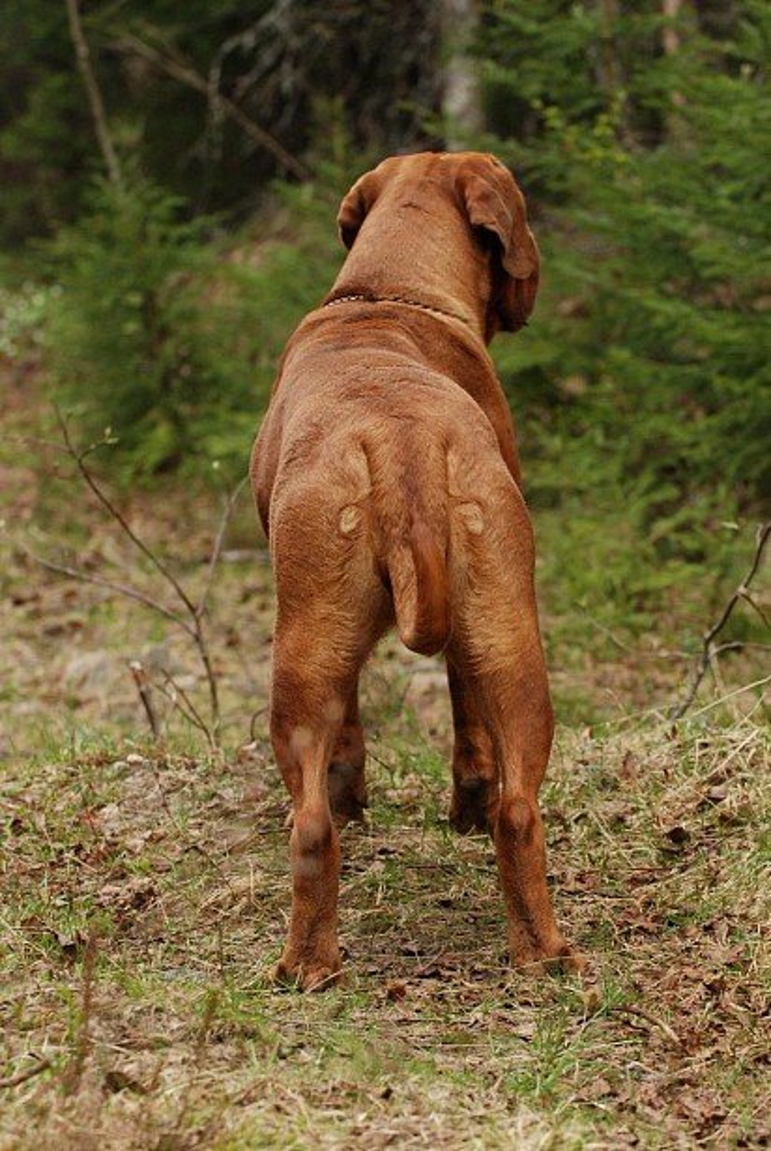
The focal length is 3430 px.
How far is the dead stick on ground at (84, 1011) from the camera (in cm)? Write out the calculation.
Endpoints: (96, 926), (69, 1094)
Physical size ≈ 33.1 cm
Apparent size = √((96 − 69)² + (1094 − 926)²) = 170 px
Distance = focal length × physical size ÷ apparent size = 3430 × 33.1 ÷ 170 = 667.8 cm
